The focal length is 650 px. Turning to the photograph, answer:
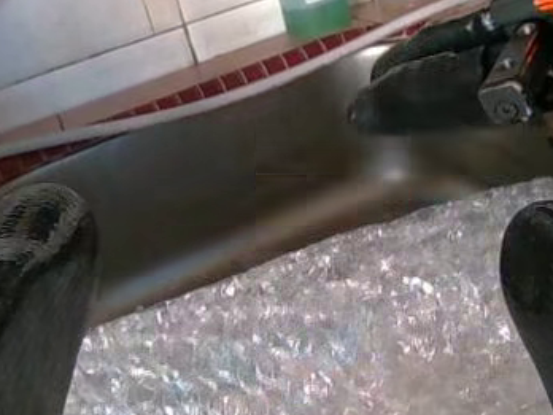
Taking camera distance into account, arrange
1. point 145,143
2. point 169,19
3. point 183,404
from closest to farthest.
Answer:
point 183,404 → point 145,143 → point 169,19

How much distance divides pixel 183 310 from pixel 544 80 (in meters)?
0.12

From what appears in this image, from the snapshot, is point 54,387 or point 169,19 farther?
point 169,19

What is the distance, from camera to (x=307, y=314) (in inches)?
7.01

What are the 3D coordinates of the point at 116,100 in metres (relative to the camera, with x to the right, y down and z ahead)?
(-0.140, -0.094, 0.557)

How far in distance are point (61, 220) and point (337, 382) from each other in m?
0.10

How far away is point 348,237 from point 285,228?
15.20 inches

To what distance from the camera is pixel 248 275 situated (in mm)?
189

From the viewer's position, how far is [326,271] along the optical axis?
0.19 meters

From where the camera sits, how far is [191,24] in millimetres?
588

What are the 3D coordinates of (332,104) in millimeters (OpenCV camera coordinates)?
(49, -90, 557)

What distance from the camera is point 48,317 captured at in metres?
0.08

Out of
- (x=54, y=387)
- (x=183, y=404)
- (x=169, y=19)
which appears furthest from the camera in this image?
(x=169, y=19)

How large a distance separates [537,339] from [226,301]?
0.10 meters

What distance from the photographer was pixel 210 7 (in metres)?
0.59

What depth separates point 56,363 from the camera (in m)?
0.08

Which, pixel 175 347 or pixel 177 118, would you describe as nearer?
pixel 175 347

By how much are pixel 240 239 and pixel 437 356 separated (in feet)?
1.35

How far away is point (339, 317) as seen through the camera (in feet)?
0.58

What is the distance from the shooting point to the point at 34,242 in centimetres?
7.9

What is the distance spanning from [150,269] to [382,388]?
405mm

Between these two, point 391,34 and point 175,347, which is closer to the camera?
point 175,347

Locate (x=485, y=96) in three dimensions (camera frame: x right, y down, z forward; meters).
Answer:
(0.060, -0.032, 0.184)
